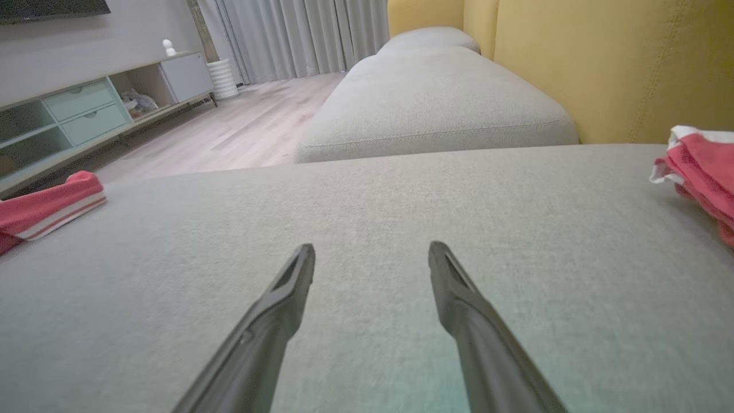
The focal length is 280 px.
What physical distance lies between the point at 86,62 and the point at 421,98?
263.6 centimetres

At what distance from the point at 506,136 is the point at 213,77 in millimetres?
3196

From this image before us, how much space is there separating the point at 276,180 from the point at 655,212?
0.35m

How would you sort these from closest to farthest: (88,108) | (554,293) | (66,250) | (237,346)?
(237,346) < (554,293) < (66,250) < (88,108)

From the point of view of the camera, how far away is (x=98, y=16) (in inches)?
76.12

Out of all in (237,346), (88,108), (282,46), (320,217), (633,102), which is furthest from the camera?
(282,46)

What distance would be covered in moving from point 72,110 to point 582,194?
242.8cm

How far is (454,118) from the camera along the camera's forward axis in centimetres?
52.0

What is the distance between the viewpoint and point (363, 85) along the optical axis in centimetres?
75.9

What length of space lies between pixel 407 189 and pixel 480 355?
21.5 centimetres

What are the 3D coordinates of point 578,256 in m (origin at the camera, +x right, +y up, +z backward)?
(0.136, -0.017, -0.178)

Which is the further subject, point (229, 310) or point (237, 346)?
point (229, 310)

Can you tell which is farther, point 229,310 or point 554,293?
point 229,310

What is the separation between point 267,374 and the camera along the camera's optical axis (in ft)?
0.21

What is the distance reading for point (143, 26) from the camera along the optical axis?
2278mm

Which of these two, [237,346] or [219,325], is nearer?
[237,346]

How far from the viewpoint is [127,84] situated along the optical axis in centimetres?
215.5

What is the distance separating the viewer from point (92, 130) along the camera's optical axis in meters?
1.69

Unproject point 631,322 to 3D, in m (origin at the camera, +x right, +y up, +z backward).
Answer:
(0.136, -0.048, -0.140)

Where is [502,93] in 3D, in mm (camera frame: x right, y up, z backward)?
(275, 279, -570)

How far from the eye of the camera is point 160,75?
2156 millimetres

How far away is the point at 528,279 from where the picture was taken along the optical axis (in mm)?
169

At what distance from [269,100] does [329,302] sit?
2872mm
